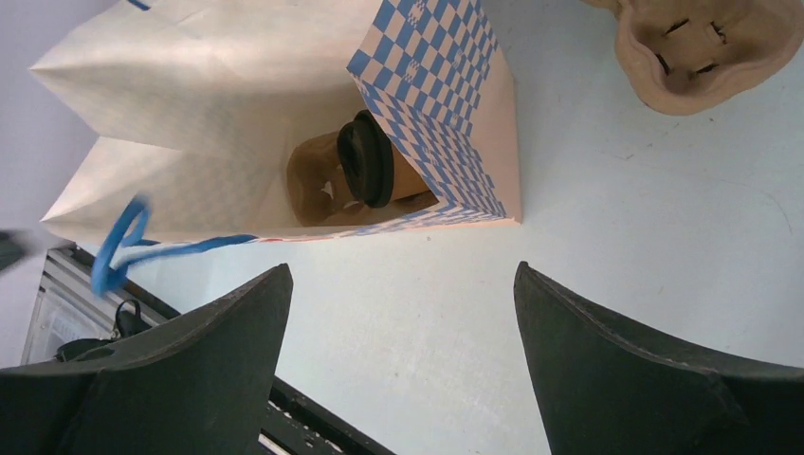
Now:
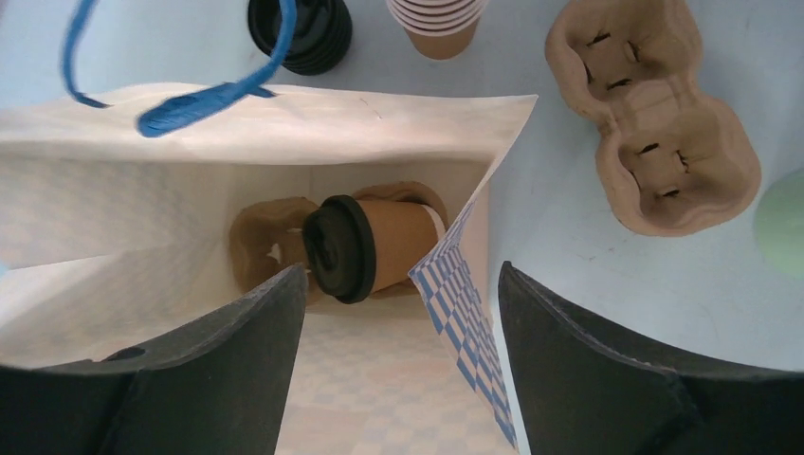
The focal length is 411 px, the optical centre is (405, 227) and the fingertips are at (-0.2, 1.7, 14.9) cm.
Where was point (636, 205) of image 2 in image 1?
[656, 77]
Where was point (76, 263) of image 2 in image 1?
[151, 148]
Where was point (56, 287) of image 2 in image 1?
[140, 170]
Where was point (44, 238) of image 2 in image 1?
[127, 127]
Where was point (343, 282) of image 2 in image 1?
[369, 183]
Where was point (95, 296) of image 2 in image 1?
[172, 190]
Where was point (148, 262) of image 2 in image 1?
[211, 171]
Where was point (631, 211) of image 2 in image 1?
[652, 86]
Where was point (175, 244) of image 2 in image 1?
[234, 161]
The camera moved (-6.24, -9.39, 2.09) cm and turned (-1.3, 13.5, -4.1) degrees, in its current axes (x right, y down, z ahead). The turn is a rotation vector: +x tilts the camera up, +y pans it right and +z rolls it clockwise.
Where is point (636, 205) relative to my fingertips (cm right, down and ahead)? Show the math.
Same point in image 1: (656, 77)
Lens distortion: small
Without the rotation = (656, 77) rotated by (1.3, -13.5, 4.1) degrees = (548, 96)
Shift in y = 96 − 205 = -109 px
Pixels from centre = 96 − 227 = -131 px
Depth = (focal length × move down − pixels from centre × move ahead) / shift = (411 × (-9.39) − (-131) × 2.09) / (-109) = (-3859.29 − (-273.79)) / (-109) = -3585.5 / (-109) = 32.9 cm
Right of the camera ≈ 18.7 cm
Down from the camera ≈ -1.8 cm
From the fingertips = (right, down, depth) − fingertips = (18.7, -1.8, 32.9) − (-0.2, 1.7, 14.9) = (18.9, -3.5, 18.0) cm
If I closed now, would that point be between the fingertips? no
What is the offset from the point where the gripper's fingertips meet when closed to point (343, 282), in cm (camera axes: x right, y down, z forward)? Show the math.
Same point in image 1: (369, 183)
Lens distortion: small
Without the rotation = (369, 183) rotated by (1.3, -13.5, 4.1) degrees = (271, 165)
Shift in y = 165 − 282 = -117 px
Pixels from centre = 165 − 227 = -62 px
Depth = (focal length × move down − pixels from centre × move ahead) / shift = (411 × (-9.39) − (-62) × 2.09) / (-117) = (-3859.29 − (-129.58)) / (-117) = -3729.71 / (-117) = 31.9 cm
Right of the camera = (x − centre x) × depth / focal length = (343 − 405) × 31.9 / 411 = -4.8 cm
Down from the camera = (y − centre y) × depth / focal length = (282 − 227) × 31.9 / 411 = 4.3 cm
From the fingertips = (right, down, depth) − fingertips = (-4.8, 4.3, 31.9) − (-0.2, 1.7, 14.9) = (-4.6, 2.6, 17.0) cm
If I closed now, would that point be between the fingertips? no
